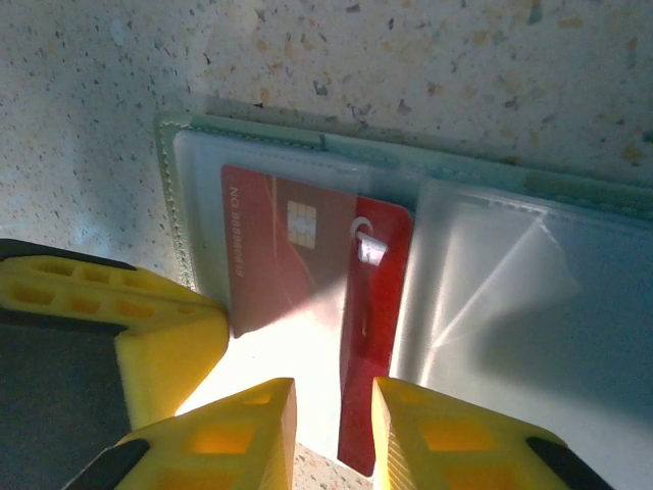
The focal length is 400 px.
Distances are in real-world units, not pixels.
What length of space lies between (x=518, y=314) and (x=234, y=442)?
0.059 m

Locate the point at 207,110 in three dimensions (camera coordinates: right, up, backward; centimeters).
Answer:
(-3.5, 4.0, -11.6)

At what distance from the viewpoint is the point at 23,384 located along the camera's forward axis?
0.087 meters

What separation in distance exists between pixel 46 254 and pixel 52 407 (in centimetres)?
5.2

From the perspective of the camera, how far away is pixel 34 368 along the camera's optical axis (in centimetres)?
8.7

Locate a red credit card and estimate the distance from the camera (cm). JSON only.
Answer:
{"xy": [306, 265], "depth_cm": 10.0}

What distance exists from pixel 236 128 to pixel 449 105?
6.0cm

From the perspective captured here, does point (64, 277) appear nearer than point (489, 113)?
No

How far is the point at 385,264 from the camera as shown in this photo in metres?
0.087

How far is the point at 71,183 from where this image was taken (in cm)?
18.2

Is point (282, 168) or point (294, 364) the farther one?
point (294, 364)

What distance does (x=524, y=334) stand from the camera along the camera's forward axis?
79mm

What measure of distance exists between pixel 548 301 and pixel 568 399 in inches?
0.84

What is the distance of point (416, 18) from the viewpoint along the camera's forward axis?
2.95 inches

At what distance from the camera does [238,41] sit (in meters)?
0.101

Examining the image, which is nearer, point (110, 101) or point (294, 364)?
point (294, 364)

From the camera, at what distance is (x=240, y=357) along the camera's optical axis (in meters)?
0.134

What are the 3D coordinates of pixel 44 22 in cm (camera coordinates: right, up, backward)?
(-10.7, 8.5, -15.0)
